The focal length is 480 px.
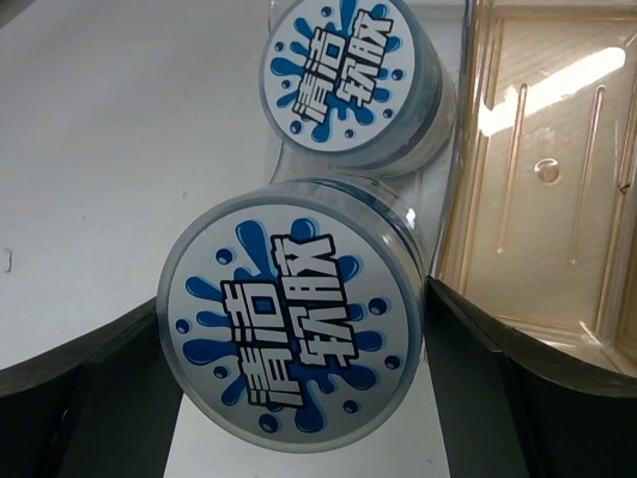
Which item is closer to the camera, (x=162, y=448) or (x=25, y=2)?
(x=162, y=448)

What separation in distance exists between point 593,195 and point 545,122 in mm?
39

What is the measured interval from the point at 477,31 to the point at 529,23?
0.076 ft

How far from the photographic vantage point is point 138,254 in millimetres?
289

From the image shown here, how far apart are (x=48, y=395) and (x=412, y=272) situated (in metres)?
0.075

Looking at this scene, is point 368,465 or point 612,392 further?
point 368,465

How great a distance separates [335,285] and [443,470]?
0.181 m

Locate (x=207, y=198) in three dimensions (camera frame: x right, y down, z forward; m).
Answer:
(-0.063, -0.023, 0.272)

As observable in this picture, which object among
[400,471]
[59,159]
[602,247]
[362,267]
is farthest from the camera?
[59,159]

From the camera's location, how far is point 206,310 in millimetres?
111

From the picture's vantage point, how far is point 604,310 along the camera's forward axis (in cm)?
20.8

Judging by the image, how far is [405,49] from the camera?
15.5 centimetres

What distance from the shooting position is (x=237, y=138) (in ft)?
0.866

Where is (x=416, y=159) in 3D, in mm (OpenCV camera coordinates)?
(41, -33, 198)

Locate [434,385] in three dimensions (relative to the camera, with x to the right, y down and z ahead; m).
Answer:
(0.033, 0.041, 0.134)

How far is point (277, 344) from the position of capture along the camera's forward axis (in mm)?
108

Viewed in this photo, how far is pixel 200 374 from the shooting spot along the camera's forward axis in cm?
11.4

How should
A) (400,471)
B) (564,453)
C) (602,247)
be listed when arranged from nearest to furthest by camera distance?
(564,453), (602,247), (400,471)

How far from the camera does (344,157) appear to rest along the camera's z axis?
16.8cm

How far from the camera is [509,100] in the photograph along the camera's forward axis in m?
0.216

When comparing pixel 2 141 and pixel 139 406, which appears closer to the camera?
pixel 139 406

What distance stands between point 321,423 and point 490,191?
0.152 m

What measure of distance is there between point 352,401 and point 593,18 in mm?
201
